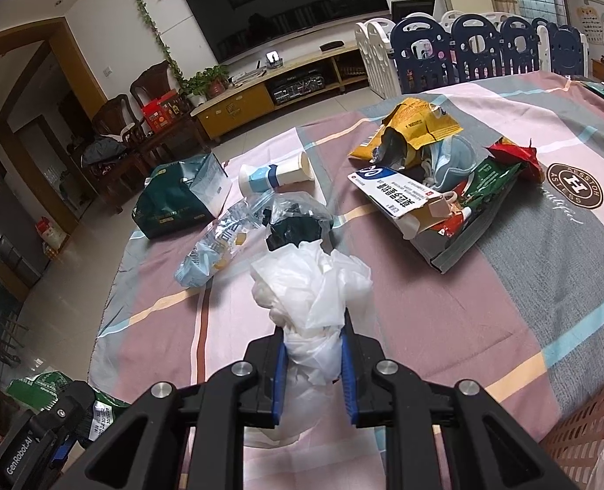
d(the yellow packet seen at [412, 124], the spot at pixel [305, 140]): 25.7 cm
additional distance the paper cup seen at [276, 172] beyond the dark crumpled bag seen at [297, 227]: 6.1 cm
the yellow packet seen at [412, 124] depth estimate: 21.4 cm
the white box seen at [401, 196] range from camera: 19.4 cm
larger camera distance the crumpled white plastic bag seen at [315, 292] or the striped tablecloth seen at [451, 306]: the striped tablecloth
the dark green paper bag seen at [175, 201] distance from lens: 36.1 cm
